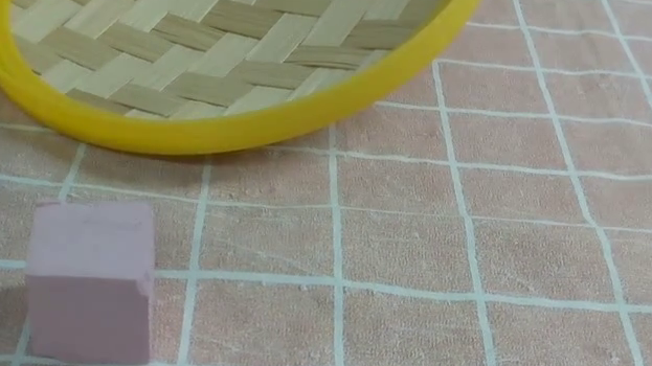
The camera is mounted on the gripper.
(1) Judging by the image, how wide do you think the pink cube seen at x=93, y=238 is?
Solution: About 0.034 m
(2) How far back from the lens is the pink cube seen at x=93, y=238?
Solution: About 0.271 m
